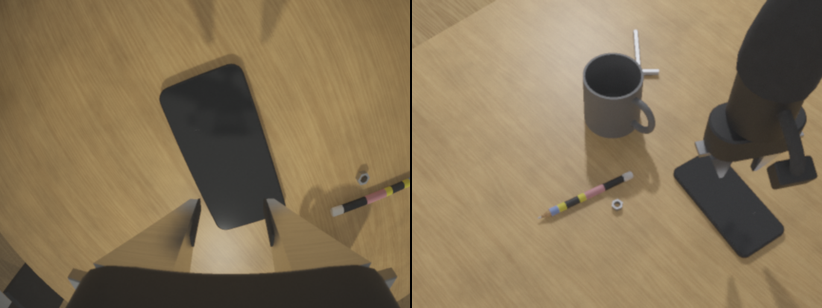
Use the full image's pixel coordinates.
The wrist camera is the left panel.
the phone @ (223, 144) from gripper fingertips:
7cm
